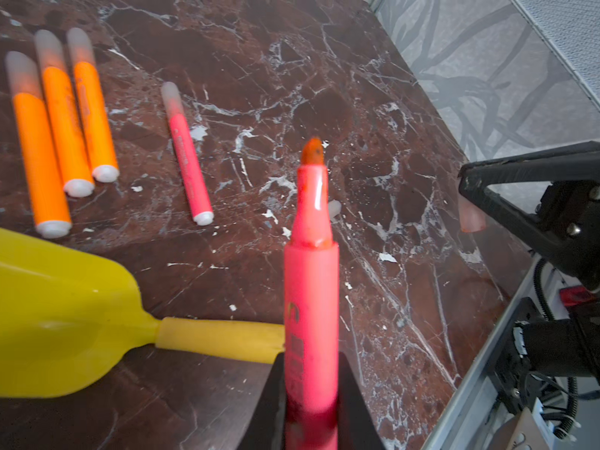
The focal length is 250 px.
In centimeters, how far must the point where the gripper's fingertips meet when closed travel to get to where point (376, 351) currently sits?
17.5

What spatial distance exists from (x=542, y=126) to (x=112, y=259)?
0.74m

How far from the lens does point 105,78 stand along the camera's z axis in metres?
0.23

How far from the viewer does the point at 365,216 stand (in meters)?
0.31

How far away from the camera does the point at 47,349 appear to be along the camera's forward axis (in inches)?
5.55

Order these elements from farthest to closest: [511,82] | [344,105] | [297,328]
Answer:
[511,82] → [344,105] → [297,328]

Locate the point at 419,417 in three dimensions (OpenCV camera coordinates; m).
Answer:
(0.114, 0.170, 0.234)

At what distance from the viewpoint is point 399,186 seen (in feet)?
1.23

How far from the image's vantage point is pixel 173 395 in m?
0.16

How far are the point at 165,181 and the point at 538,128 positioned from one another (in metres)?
0.69

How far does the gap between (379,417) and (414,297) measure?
12.8cm

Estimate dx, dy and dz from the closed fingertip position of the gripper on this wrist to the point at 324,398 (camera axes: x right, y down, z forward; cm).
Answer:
(0.2, -0.8, -2.9)

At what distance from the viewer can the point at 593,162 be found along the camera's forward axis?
0.12m

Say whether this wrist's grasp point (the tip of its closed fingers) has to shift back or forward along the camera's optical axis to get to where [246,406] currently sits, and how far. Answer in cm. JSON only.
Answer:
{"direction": "forward", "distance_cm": 8.2}

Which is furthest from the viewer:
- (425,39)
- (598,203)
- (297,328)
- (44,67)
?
(425,39)

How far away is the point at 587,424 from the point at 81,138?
68.2cm

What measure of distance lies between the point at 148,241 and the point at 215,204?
0.06m

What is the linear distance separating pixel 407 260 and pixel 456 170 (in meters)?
0.29

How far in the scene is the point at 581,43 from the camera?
16.05 inches

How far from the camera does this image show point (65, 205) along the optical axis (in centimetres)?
17.1

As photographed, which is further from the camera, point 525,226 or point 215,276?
point 215,276

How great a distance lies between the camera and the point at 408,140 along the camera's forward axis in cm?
44.7

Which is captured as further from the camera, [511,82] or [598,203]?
[511,82]

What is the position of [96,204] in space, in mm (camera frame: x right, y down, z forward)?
(-143, -14, 187)

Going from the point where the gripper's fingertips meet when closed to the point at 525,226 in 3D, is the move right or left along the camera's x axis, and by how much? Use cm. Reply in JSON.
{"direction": "right", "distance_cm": 13.6}

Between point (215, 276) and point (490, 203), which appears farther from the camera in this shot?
point (215, 276)

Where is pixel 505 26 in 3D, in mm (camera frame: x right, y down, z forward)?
(431, -390, 504)
